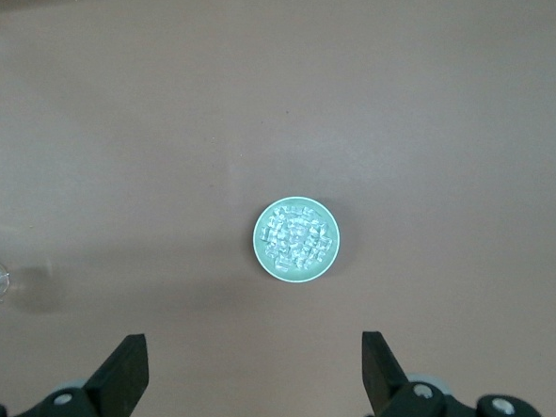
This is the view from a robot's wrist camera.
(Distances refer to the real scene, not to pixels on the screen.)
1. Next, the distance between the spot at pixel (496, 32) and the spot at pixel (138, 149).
~24.8 inches.
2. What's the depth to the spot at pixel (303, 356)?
~24.8 inches.
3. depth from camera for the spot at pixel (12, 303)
~25.0 inches.
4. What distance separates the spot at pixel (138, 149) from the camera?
~24.3 inches.
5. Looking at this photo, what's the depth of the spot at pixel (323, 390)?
~24.9 inches.
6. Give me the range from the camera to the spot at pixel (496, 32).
~23.5 inches.
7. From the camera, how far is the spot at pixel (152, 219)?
~24.5 inches.
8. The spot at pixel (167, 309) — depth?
~24.8 inches.
